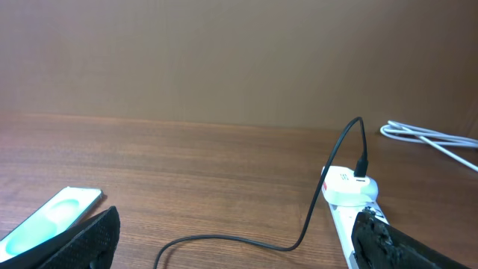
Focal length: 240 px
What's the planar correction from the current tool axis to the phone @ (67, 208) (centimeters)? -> 24.3 centimeters to the left; 16.7 centimeters down.
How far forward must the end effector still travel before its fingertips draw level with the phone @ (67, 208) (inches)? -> 7.6 inches.
